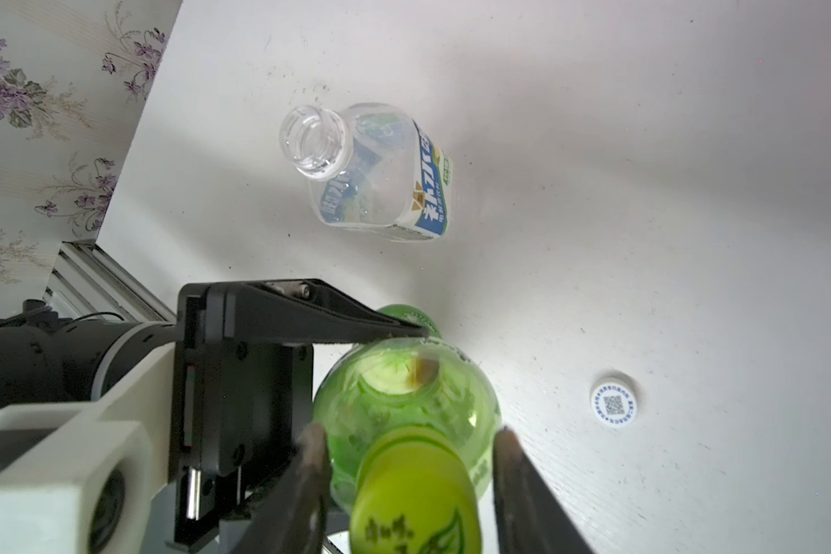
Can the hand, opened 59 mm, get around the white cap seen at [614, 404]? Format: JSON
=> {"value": true}
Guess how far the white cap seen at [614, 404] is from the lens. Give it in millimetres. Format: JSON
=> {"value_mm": 278}
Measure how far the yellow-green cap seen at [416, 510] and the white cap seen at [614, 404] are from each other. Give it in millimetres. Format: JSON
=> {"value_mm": 264}
